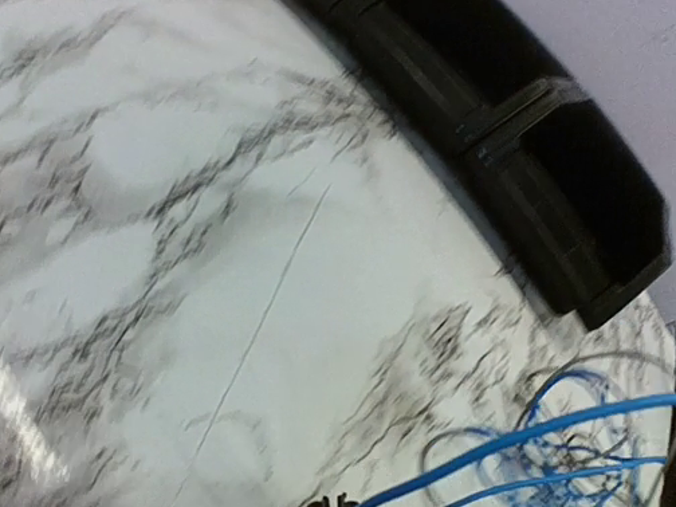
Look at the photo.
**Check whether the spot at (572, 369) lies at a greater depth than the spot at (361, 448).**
yes

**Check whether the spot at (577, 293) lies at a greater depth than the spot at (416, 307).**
yes

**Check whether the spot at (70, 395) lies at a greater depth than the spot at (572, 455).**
no

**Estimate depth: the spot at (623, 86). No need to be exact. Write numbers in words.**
four hundred one millimetres

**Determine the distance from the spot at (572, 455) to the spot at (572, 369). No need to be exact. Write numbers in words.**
fifty-six millimetres

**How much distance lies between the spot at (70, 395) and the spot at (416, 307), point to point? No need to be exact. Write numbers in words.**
one hundred thirty-eight millimetres

